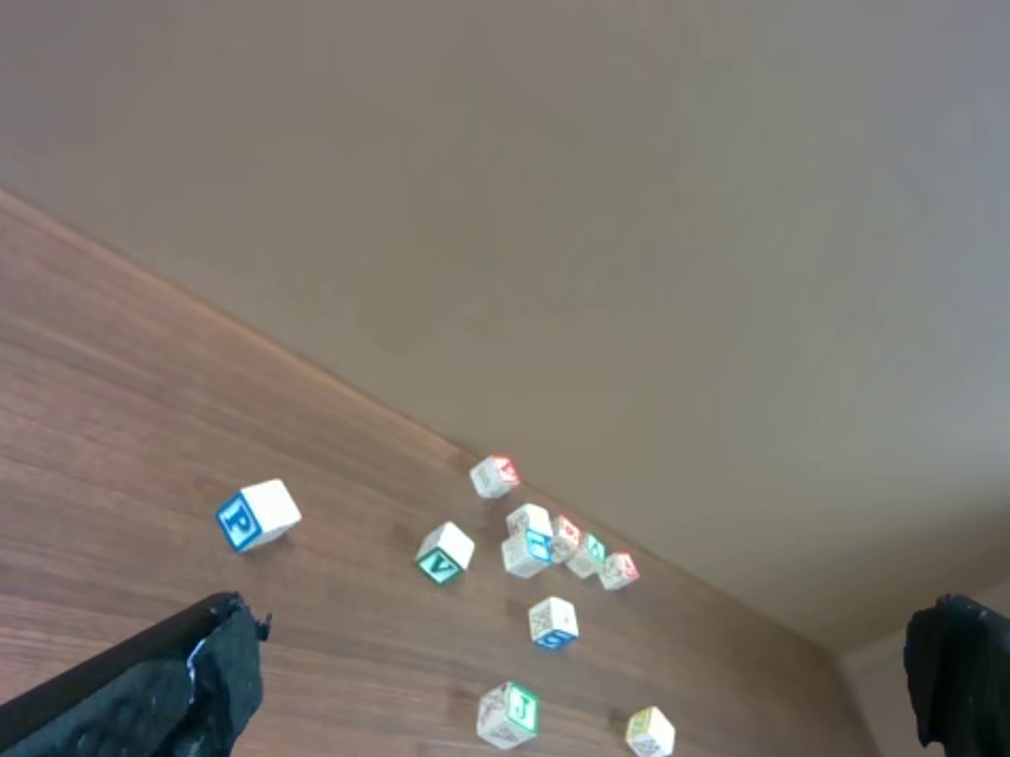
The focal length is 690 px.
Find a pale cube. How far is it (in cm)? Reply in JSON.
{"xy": [258, 517], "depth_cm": 40.3}
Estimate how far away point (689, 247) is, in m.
0.549
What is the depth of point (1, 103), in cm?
39.6
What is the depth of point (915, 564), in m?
1.004
